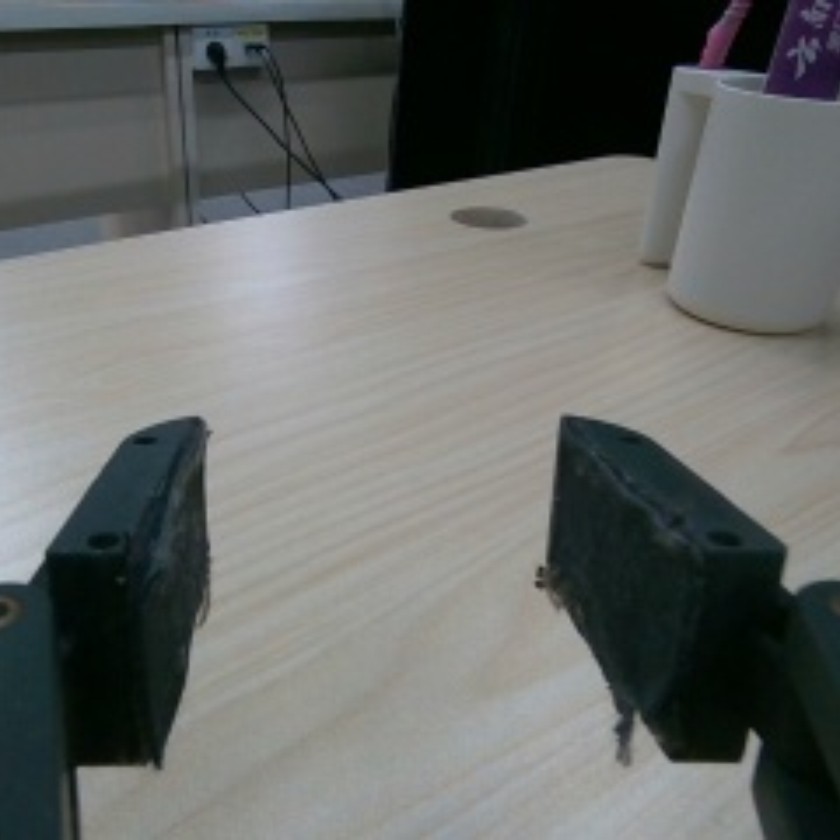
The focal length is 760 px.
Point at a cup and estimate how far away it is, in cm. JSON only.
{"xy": [771, 162], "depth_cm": 29.9}
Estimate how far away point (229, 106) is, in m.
1.627
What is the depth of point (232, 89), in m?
1.589
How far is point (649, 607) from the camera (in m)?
0.078
